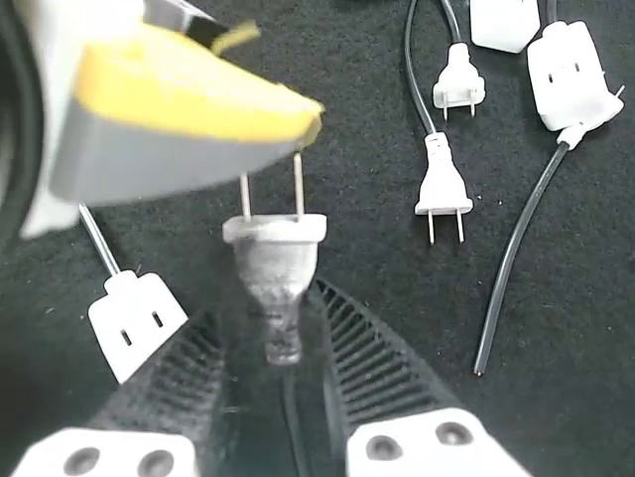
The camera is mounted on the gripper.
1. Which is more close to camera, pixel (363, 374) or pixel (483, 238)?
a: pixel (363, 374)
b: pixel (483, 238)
a
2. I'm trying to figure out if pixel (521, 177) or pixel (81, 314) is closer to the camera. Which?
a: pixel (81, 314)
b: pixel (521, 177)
a
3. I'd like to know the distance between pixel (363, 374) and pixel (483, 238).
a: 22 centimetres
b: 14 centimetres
b
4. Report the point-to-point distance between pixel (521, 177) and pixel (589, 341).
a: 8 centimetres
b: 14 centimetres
a
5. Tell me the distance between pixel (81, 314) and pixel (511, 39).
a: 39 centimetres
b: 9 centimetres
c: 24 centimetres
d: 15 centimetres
c
